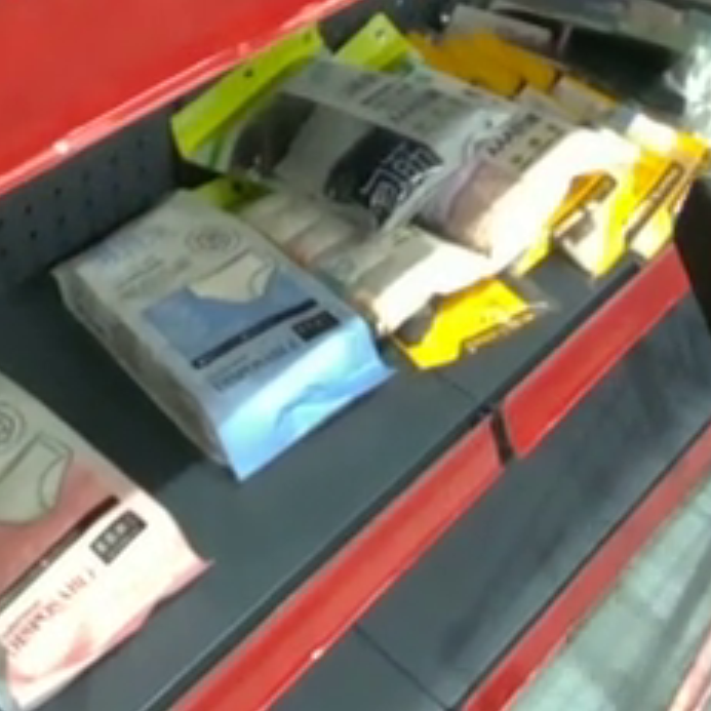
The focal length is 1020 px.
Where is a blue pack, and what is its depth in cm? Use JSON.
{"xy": [226, 327], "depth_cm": 61.8}
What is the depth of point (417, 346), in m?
0.655
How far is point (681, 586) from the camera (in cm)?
104.1
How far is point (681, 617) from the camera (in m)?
1.023
